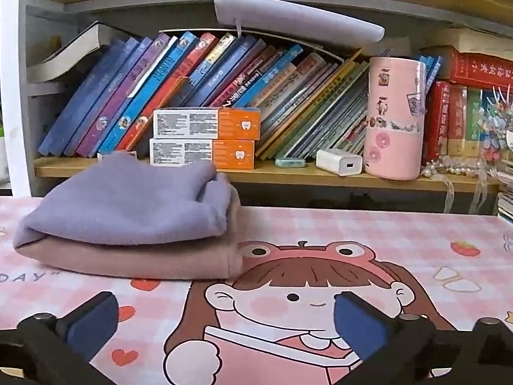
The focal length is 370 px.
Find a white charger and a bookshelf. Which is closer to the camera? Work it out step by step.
White charger: at (342, 163), depth: about 46.8 cm
Bookshelf: at (48, 167), depth: about 52.6 cm
Compare the depths: 46.8 < 52.6
Closer to the camera: white charger
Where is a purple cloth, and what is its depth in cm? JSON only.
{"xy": [122, 201], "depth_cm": 32.5}
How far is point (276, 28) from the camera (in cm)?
45.6
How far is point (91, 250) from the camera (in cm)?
29.3
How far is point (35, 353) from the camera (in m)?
0.068
